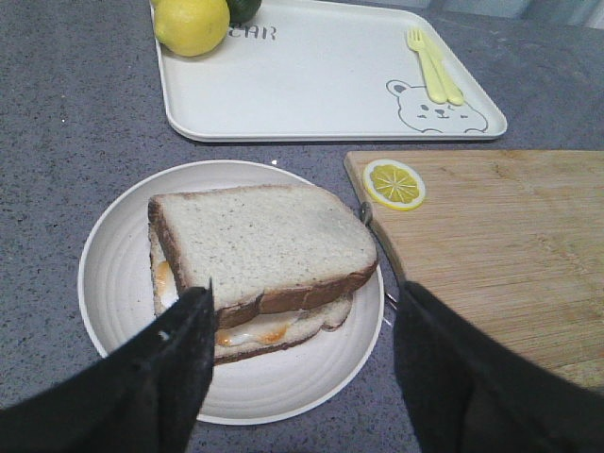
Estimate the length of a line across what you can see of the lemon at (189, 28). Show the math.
Physical size ≈ 7.3 cm
Endpoints: (154, 28), (227, 28)
Size in pixels = 227 - 154 = 73 px
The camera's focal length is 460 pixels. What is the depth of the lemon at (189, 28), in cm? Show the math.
Depth = focal length × physical size / size in pixels = 460 × 7.3 / 73 = 46.0 cm
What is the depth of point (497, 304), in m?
0.354
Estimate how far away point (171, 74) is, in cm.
46.3
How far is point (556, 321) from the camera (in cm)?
35.6
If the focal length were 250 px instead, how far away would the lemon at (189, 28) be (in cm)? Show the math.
Depth = focal length × physical size / size in pixels = 250 × 7.3 / 73 = 25.0 cm
